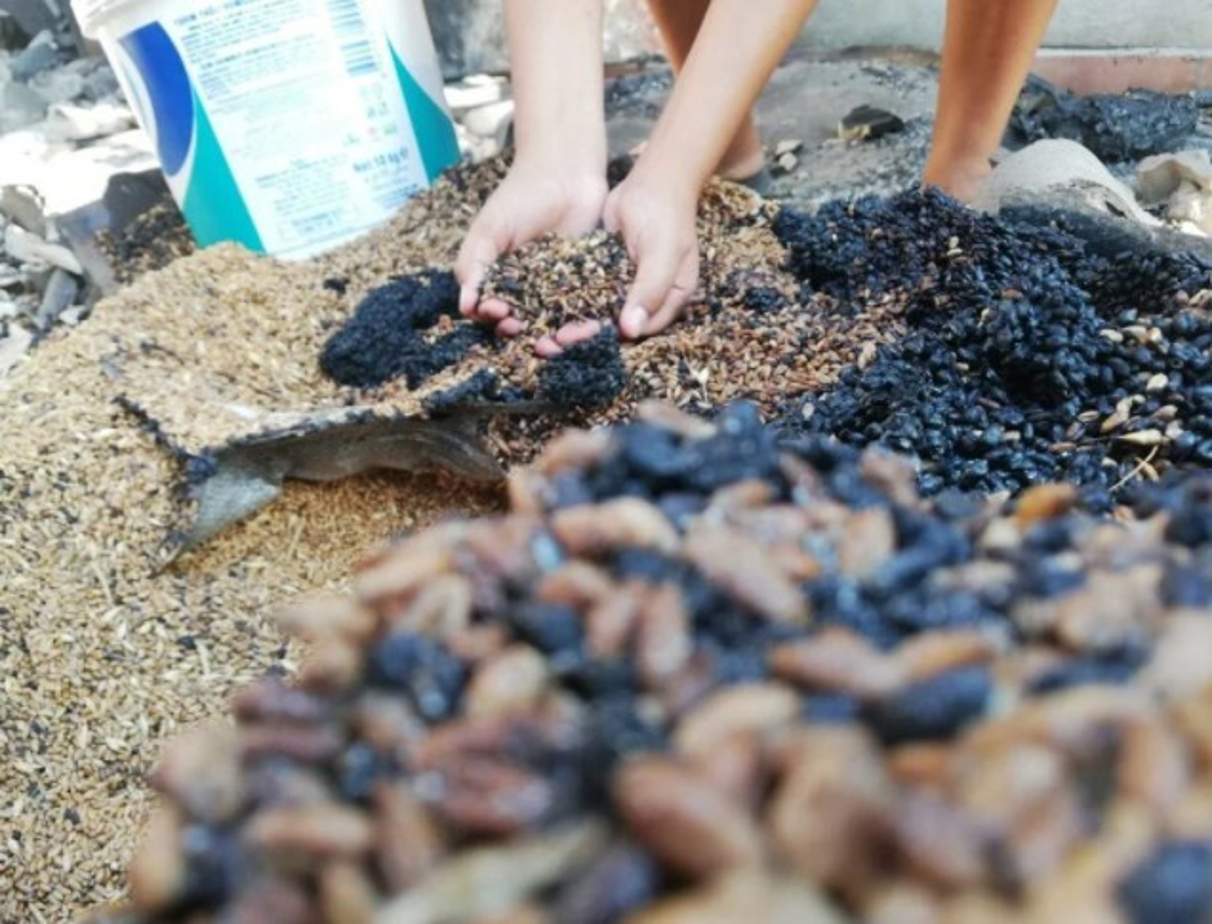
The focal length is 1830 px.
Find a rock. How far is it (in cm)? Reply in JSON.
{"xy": [1058, 176], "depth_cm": 135.6}
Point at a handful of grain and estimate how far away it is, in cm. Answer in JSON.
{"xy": [563, 281], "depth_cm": 134.8}
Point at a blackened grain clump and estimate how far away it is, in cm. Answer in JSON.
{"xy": [401, 334], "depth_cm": 138.1}
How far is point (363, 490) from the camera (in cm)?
134.0
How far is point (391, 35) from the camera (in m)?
1.588
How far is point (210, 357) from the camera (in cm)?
139.9
